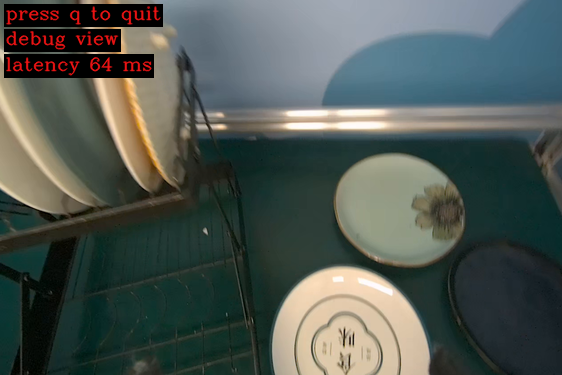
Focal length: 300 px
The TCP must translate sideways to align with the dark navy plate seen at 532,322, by 30.8 cm right.
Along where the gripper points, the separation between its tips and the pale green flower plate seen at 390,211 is 35.9 cm.
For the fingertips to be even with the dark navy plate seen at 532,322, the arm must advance 20.2 cm.
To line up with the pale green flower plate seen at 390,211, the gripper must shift right.
